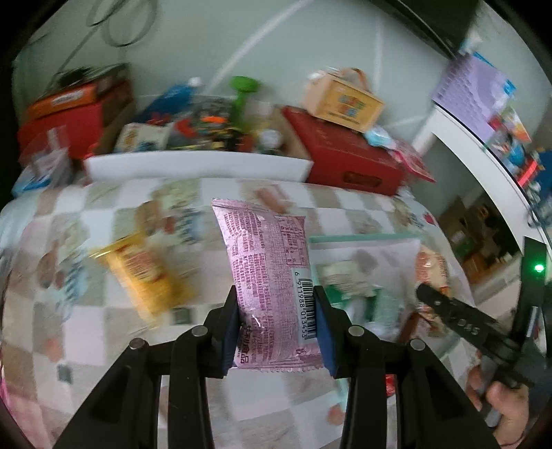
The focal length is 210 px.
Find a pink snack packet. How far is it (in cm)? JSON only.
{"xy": [269, 276], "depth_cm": 9.8}
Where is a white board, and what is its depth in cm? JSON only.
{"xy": [196, 165], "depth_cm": 31.0}
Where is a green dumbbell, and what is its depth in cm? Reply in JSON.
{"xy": [243, 93], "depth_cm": 44.7}
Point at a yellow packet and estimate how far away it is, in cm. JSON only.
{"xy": [145, 272], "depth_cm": 16.9}
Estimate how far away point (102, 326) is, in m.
0.154
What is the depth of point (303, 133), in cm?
45.6
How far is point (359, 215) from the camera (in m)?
0.374
